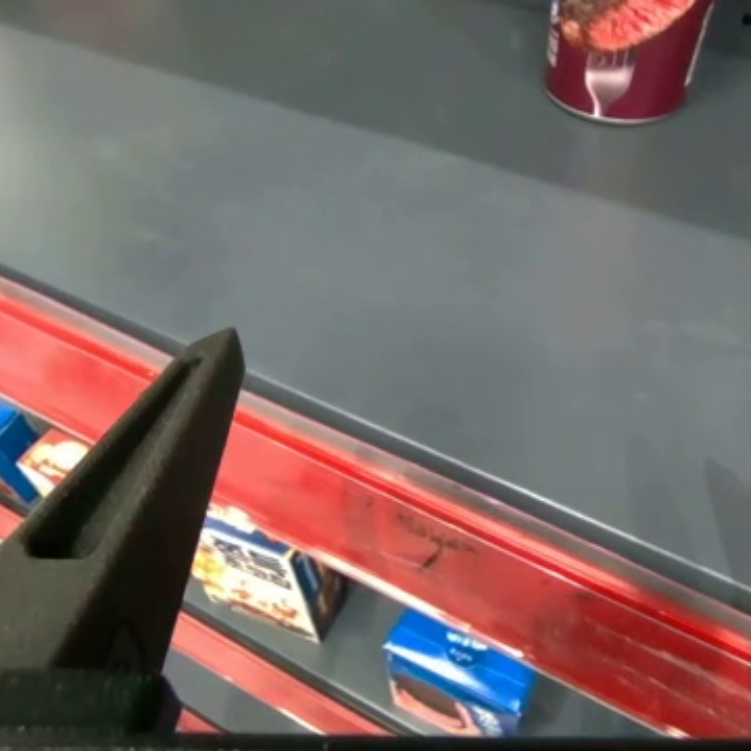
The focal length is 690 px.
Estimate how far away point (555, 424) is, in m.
0.18
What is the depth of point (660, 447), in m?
0.17
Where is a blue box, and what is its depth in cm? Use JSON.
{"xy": [459, 685], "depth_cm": 46.3}
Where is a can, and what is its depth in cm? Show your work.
Location: (622, 42)
Opposite edges: (547, 61), (695, 61)
Size in pixels = 695 - 547 = 148 px
Physical size ≈ 5.9 cm
Depth = focal length * physical size / size in pixels = 690 * 5.9 / 148 = 27.5 cm
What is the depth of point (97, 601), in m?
0.07
